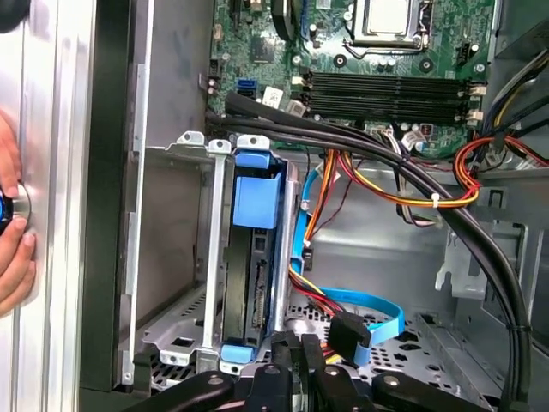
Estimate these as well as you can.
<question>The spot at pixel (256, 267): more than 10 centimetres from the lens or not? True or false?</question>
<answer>true</answer>
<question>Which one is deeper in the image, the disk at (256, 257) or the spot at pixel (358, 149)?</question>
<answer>the spot at pixel (358, 149)</answer>
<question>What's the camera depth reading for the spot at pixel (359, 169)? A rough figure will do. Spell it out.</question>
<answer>thirty-two centimetres</answer>
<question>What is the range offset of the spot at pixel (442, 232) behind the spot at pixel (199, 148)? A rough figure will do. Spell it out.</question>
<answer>thirteen centimetres</answer>
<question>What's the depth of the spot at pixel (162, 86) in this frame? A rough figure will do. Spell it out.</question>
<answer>twenty-five centimetres</answer>
